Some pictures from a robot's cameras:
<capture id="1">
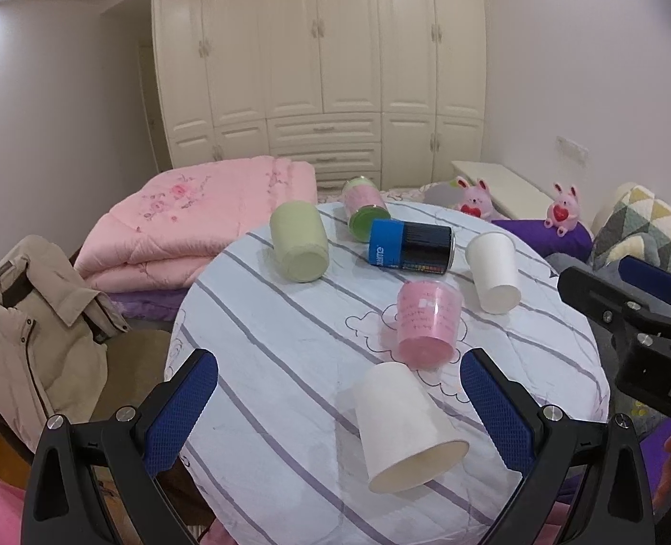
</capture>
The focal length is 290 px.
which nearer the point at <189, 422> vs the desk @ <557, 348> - the point at <189, 422>
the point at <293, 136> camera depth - 73.2 in
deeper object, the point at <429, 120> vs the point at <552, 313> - the point at <429, 120>
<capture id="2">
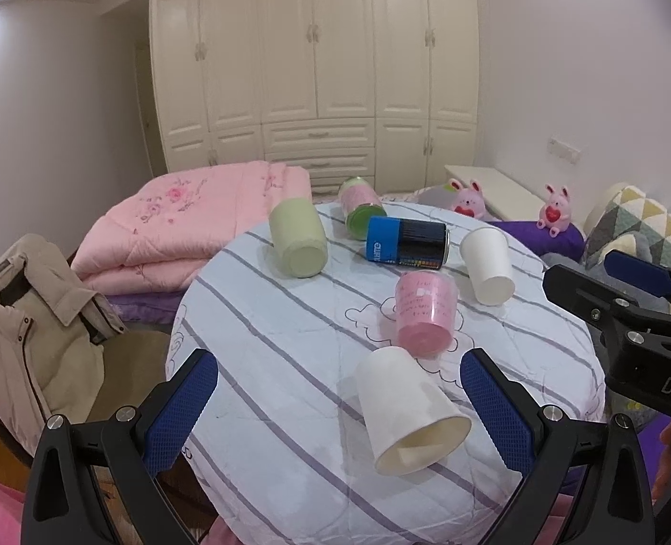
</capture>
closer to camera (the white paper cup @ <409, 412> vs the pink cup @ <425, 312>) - the white paper cup
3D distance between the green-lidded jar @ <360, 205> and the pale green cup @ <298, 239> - 4.9 in
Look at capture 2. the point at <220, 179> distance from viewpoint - 50.8 in
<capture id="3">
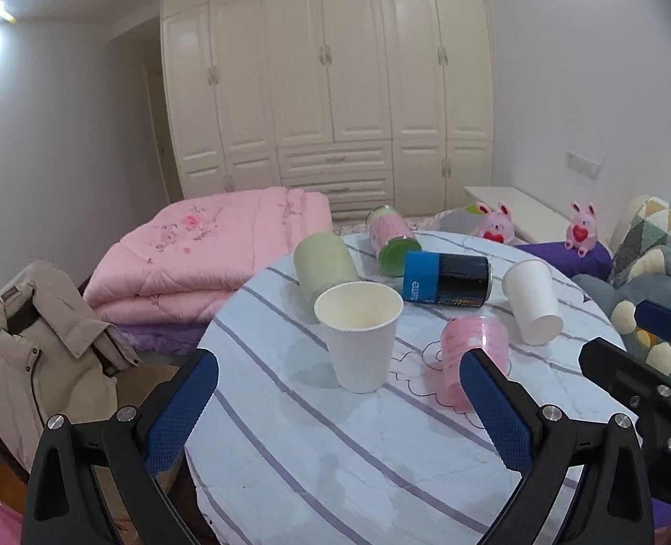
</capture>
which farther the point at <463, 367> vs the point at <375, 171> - the point at <375, 171>
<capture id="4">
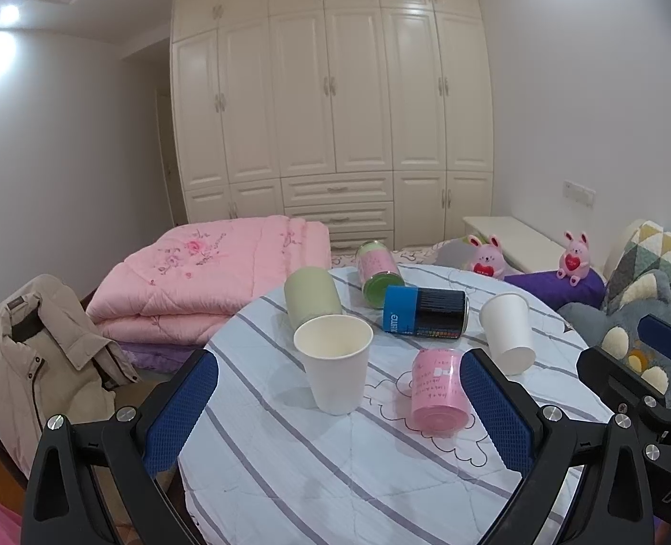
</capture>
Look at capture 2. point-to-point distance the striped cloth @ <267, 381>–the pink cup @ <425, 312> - 6.3 in
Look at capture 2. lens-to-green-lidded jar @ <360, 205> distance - 17.1 in
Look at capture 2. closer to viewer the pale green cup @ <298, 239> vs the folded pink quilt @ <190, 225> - the pale green cup
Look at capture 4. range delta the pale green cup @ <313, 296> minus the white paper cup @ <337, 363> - 5.5 in
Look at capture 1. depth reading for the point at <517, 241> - 17.4 in
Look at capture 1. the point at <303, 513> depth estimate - 6.3 in
